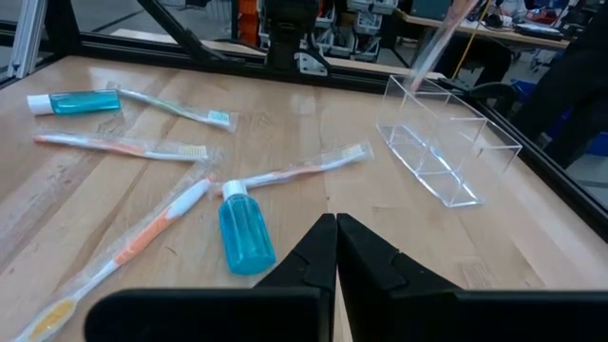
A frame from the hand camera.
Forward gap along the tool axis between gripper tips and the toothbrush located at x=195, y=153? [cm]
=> 22.6 centimetres
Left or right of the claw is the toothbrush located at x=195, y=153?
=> left
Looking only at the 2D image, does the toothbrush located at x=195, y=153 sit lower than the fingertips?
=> no
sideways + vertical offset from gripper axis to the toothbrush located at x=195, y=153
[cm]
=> 13.2 centimetres to the left, 4.2 centimetres down
